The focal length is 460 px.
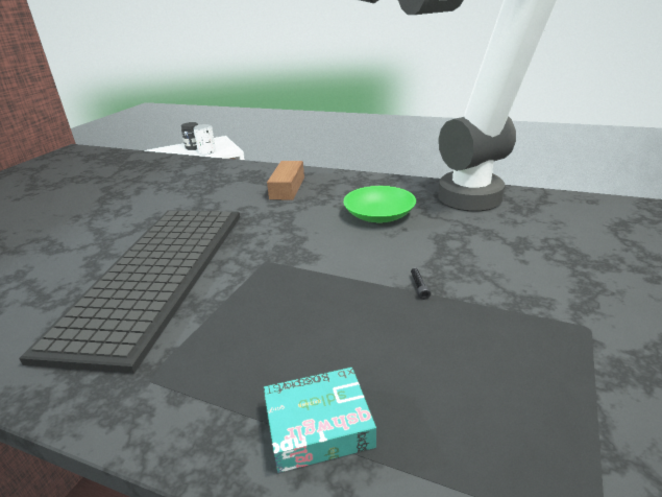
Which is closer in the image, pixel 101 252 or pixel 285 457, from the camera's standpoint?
pixel 285 457

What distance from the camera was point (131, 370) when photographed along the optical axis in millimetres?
472

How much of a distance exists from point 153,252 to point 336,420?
15.96 inches

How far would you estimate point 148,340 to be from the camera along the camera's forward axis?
0.50 metres

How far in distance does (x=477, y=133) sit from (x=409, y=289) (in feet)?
0.94

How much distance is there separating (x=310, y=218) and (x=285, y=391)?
396 mm

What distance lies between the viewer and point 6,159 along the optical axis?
1064 millimetres

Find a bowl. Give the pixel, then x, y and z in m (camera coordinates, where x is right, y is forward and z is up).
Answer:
(379, 204), at (0.084, 0.790, 0.077)

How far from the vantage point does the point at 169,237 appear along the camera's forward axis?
2.283 feet

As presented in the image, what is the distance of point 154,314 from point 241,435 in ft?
0.66

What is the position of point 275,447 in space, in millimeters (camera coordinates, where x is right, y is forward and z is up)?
(-44, 362, -157)

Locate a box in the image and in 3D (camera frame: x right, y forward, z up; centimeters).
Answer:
(318,419), at (-1.0, 38.3, -14.3)

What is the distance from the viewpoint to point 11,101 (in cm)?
105.6

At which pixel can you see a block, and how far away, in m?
(286,181), 0.815 m

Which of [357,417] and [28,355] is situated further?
[28,355]

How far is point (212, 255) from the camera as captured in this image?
2.180 ft

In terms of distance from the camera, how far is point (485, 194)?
29.08 inches

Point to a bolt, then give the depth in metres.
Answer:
(419, 283), 0.569 metres

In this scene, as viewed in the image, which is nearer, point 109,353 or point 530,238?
point 109,353

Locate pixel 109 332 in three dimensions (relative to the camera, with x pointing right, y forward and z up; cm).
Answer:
(-24.6, 50.9, -9.3)

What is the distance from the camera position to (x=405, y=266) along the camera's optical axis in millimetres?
625
